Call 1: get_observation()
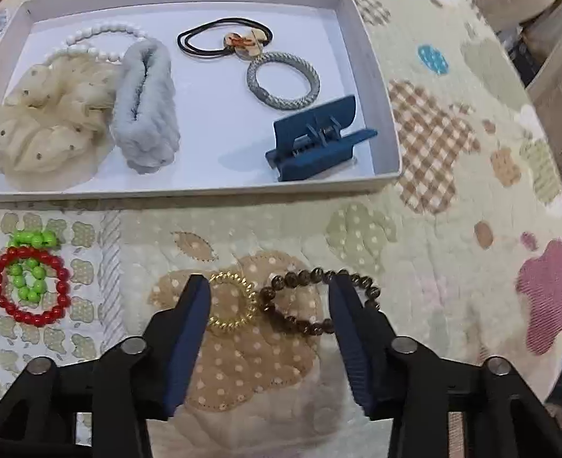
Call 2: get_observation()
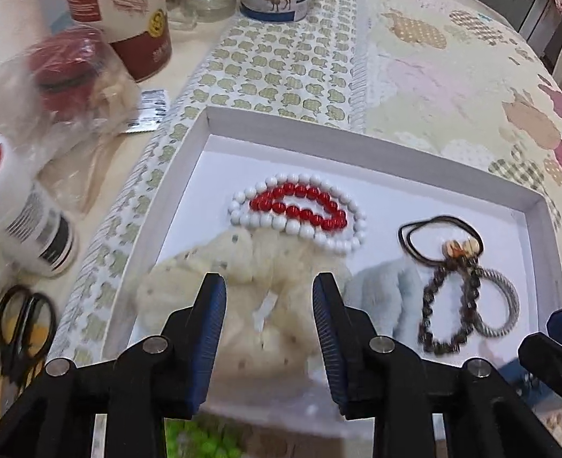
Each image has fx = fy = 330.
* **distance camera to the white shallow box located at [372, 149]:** 260 millimetres
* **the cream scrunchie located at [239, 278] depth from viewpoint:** 194 millimetres
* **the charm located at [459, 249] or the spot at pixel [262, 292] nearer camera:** the spot at pixel [262, 292]
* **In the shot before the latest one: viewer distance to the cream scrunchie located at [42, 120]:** 181 millimetres
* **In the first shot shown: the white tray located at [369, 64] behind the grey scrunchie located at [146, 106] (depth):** 70 millimetres
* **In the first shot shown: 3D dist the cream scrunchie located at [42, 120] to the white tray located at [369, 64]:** 265 millimetres
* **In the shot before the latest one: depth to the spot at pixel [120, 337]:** 192 millimetres
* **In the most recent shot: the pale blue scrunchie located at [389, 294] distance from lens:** 176 millimetres
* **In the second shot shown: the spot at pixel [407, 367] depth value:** 71 millimetres
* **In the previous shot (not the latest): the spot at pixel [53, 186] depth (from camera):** 196 millimetres
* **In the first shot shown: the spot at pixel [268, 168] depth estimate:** 234 millimetres
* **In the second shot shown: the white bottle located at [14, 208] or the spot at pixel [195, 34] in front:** the white bottle located at [14, 208]
